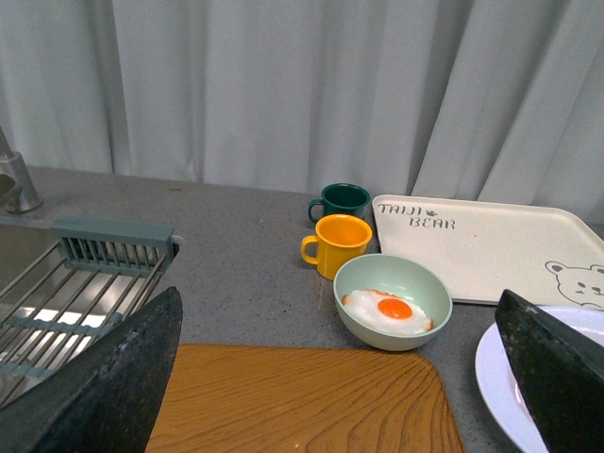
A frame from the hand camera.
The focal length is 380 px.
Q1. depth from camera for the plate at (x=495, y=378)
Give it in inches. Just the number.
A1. 14.5

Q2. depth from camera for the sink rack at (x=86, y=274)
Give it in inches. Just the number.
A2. 23.8

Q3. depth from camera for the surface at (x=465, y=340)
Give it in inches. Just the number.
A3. 17.8

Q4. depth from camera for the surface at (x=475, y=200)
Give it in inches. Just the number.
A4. 28.1

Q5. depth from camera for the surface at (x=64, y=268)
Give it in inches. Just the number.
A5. 24.0

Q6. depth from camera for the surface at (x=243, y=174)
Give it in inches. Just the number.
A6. 28.8

